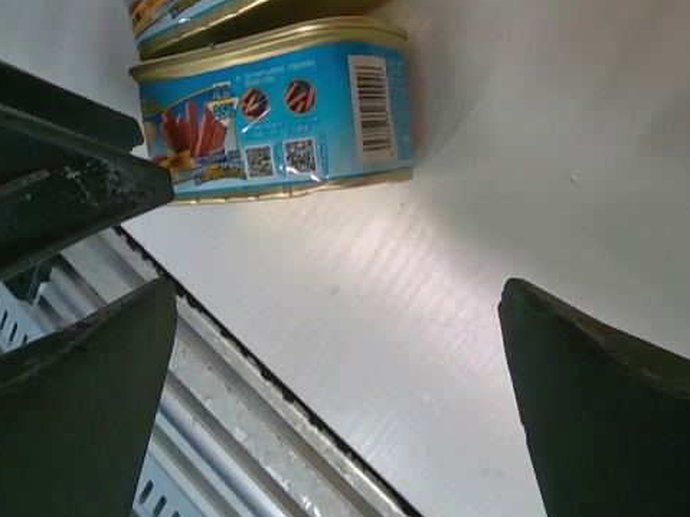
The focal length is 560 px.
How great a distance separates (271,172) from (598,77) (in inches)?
4.26

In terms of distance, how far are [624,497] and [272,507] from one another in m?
0.211

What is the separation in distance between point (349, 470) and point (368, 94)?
16.0 cm

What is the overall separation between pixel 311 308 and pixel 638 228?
0.424 feet

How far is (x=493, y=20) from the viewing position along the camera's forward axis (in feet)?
0.613

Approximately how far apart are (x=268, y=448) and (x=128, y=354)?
0.542 ft

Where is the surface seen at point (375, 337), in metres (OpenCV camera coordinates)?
(0.012, 0.032, 0.230)

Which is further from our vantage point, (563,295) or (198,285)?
(198,285)

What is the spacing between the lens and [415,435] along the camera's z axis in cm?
22.9

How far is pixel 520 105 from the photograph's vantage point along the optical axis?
0.615ft

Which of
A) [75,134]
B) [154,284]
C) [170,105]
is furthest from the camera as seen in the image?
[170,105]

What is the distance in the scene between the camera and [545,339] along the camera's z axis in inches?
4.69

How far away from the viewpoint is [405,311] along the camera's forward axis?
0.221m

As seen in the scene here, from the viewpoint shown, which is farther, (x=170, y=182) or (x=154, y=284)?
(x=170, y=182)

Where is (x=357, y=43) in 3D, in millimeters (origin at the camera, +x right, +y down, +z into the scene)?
(4, -64, 164)

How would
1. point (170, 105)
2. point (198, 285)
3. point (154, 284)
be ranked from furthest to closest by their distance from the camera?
1. point (198, 285)
2. point (170, 105)
3. point (154, 284)

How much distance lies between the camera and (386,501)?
239 millimetres

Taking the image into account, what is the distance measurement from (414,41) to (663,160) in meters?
0.093

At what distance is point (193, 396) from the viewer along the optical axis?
0.284m

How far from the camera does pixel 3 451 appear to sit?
2.87 inches

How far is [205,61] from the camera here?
0.182m

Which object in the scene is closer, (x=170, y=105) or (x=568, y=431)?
(x=568, y=431)

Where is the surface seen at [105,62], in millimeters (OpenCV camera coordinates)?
(-120, -98, 276)
